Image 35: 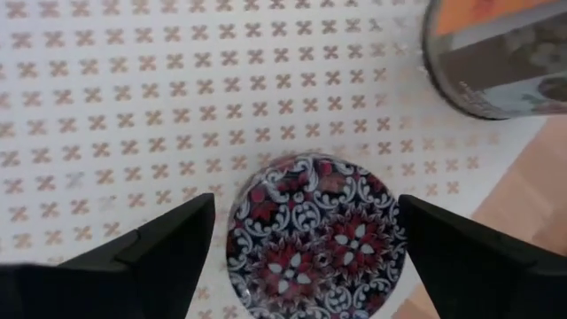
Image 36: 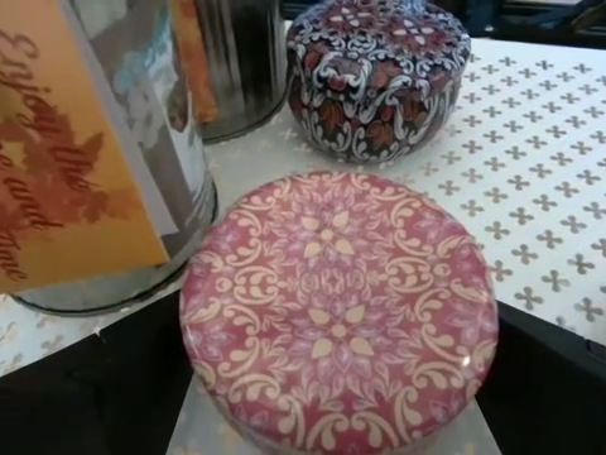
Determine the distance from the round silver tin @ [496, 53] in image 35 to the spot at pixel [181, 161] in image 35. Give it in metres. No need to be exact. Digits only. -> 0.12
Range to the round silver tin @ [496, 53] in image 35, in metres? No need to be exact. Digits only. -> 0.10
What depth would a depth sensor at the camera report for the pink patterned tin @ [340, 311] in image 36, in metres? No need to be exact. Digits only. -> 0.07
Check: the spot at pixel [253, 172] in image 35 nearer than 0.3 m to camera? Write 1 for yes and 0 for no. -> 1
